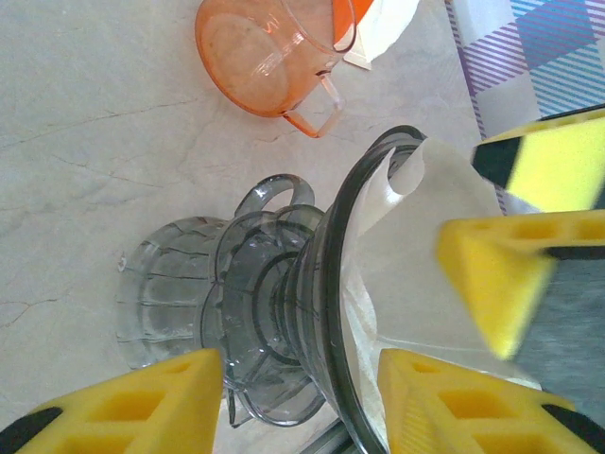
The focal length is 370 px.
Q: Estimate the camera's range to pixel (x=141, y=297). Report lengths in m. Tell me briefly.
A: The distance between the lens and pixel (x=141, y=297) is 0.215 metres.
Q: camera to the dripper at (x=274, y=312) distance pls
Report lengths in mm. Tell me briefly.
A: The dripper at (x=274, y=312) lies at roughly 151 millimetres from the camera.
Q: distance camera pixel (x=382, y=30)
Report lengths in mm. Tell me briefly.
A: The depth of pixel (x=382, y=30) is 383 millimetres.
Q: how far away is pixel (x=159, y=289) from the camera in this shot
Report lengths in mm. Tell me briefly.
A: The depth of pixel (x=159, y=289) is 213 millimetres.
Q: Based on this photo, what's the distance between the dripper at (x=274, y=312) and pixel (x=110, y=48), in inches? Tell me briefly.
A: The actual distance between the dripper at (x=274, y=312) and pixel (x=110, y=48) is close to 7.9 inches.
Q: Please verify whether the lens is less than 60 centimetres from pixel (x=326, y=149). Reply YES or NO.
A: YES
